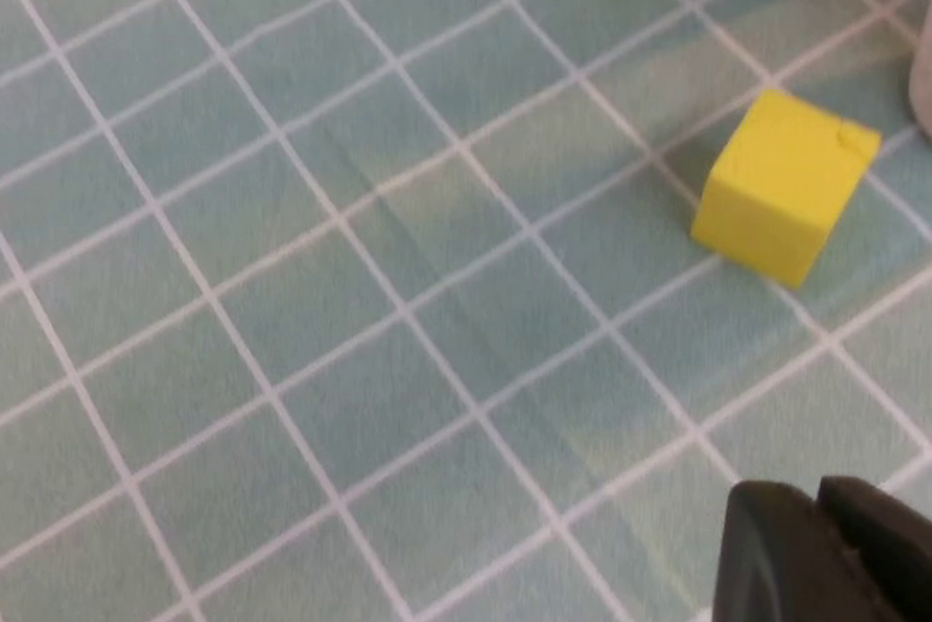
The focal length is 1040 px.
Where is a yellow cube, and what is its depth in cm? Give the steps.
Location: (785, 177)
Opposite edges: (736, 261), (822, 110)
Size in the image = √((822 − 736)² + (261 − 110)²) = 174 px
Real size ≈ 4.9 cm
Distance from the camera = focal length × real size / size in the image = 1040 × 4.9 / 174 = 29.3 cm
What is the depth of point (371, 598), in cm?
28.3
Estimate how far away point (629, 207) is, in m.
0.329
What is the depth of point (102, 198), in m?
0.349
